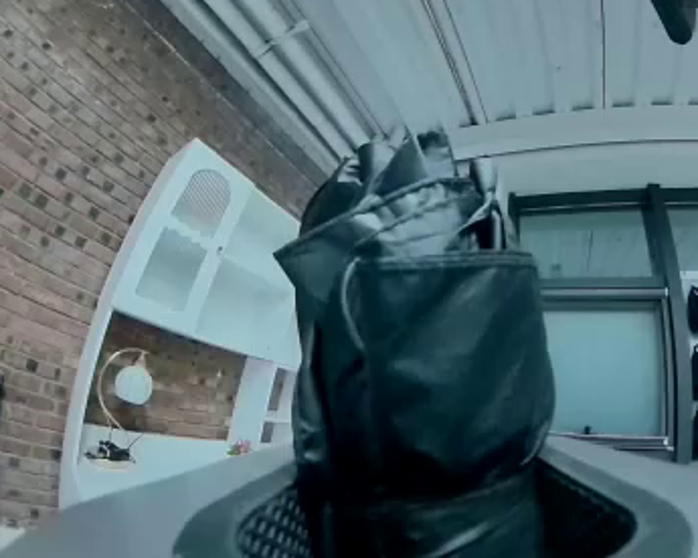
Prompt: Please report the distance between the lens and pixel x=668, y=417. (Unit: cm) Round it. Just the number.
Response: 85

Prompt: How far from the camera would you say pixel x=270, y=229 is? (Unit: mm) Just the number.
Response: 1660

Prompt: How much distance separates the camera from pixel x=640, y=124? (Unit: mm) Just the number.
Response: 1130

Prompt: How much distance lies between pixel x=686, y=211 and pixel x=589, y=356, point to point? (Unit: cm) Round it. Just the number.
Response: 121

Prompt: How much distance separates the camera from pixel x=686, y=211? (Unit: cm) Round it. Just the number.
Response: 114

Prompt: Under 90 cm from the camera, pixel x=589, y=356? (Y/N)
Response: N

